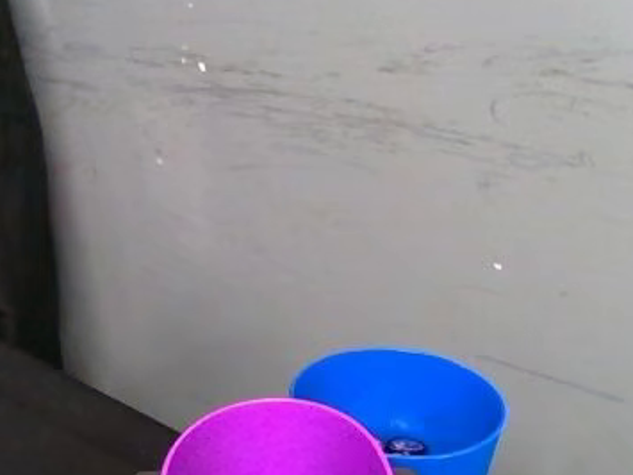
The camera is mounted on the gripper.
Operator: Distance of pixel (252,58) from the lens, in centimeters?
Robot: 67.3 centimeters.
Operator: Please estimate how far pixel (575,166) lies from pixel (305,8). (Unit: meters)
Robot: 0.258 meters.
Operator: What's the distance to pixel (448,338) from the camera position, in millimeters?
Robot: 654 millimeters.
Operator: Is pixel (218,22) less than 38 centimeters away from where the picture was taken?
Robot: No.
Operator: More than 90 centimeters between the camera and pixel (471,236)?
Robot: No.
